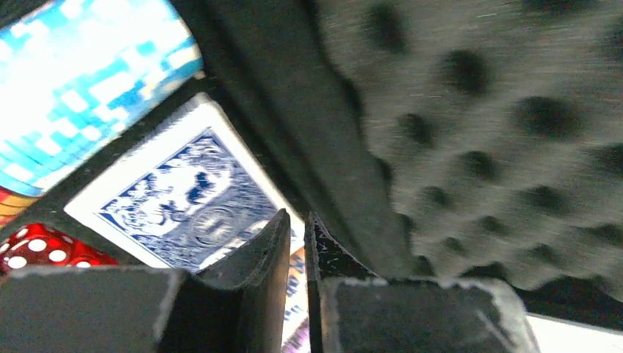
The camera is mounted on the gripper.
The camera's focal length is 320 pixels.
Pixel <105, 137> is how far from the camera?
(A) 10 centimetres (B) 19 centimetres
A

How far are pixel <448, 197> and pixel <228, 31> from each other?
(A) 21 centimetres (B) 14 centimetres (C) 9 centimetres
B

Of pixel <316, 37> and pixel <314, 146>, which one is farther from the camera?
(A) pixel <316, 37> (B) pixel <314, 146>
B

Depth to pixel <448, 197>, please.
(A) 17 centimetres (B) 25 centimetres
A

How far away from the viewer does pixel <228, 31> sit?
(A) 7 centimetres (B) 16 centimetres (C) 11 centimetres (D) 5 centimetres
C

What's the depth of pixel <87, 265> in this frame?
(A) 9 centimetres (B) 12 centimetres (C) 17 centimetres (D) 24 centimetres
B

Is pixel <325, 111> less than 10 centimetres out from the lens?
(A) No (B) Yes
A

What is the true 3D distance from pixel <316, 37> to pixel <87, 265>?
(A) 13 centimetres (B) 21 centimetres
A

